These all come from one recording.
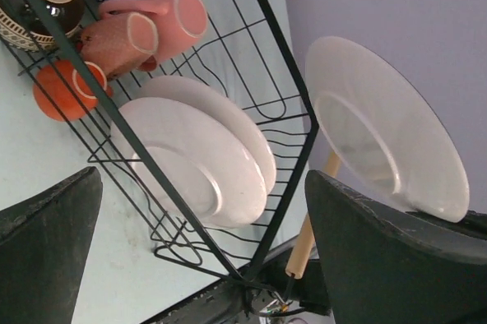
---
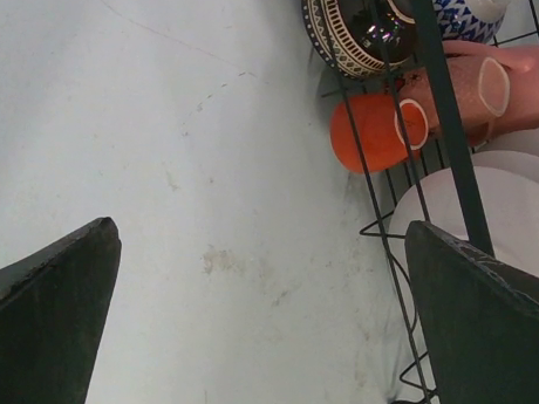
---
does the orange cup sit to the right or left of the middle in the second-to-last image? left
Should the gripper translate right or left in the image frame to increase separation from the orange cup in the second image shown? left
